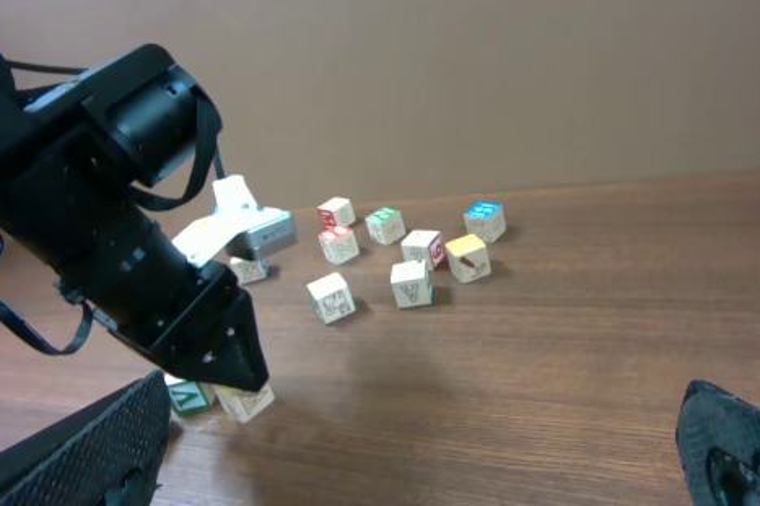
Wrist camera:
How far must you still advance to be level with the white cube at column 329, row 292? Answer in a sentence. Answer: Counting only the direction the gripper points, the white cube at column 329, row 292 is ahead of the jaw tips by 31.4 centimeters.
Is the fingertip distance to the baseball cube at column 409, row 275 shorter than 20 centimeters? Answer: no
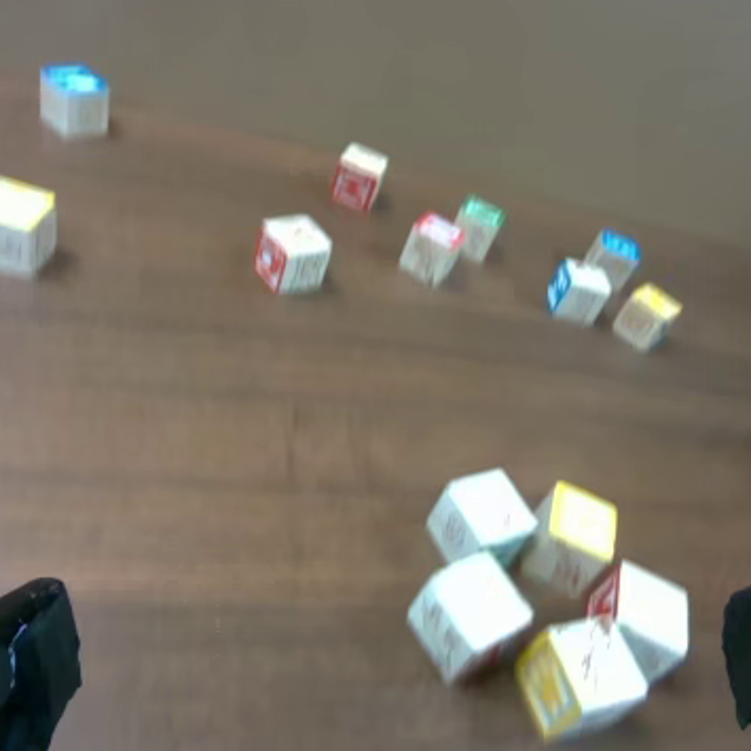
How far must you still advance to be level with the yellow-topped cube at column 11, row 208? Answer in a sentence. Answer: Counting only the direction the gripper points, the yellow-topped cube at column 11, row 208 is ahead of the jaw tips by 25.4 centimeters.
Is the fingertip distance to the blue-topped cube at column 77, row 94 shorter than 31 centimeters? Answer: no
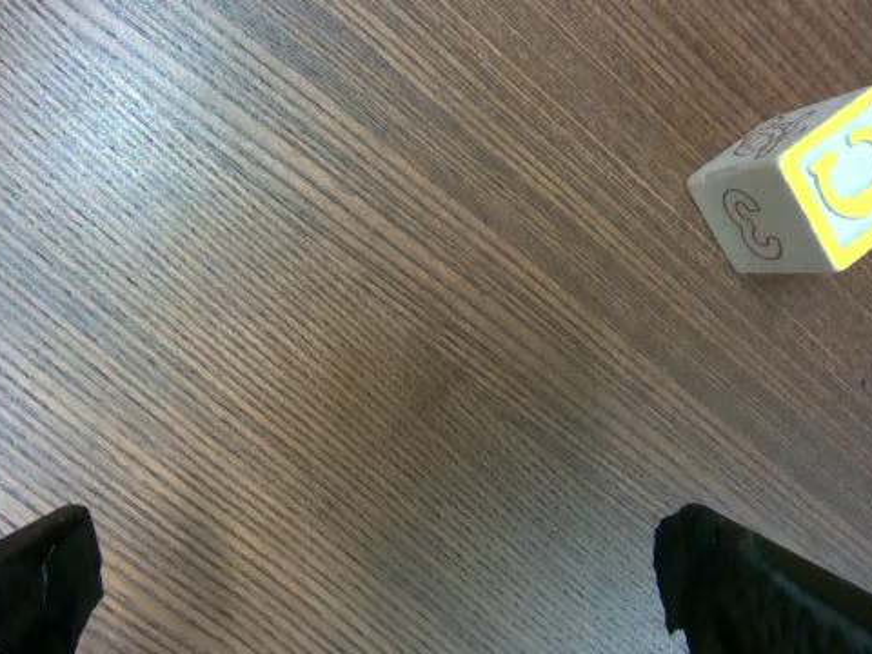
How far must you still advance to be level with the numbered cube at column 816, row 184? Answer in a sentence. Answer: Counting only the direction the gripper points, the numbered cube at column 816, row 184 is ahead of the jaw tips by 5.7 centimeters.
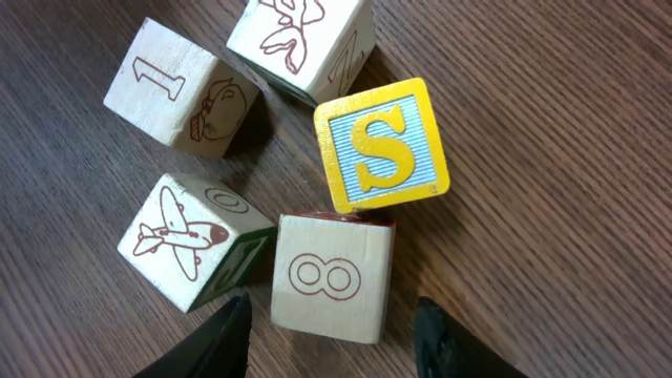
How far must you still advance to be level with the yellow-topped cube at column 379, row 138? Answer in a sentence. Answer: Counting only the direction the gripper points, the yellow-topped cube at column 379, row 138 is ahead of the jaw tips by 1.2 centimeters.
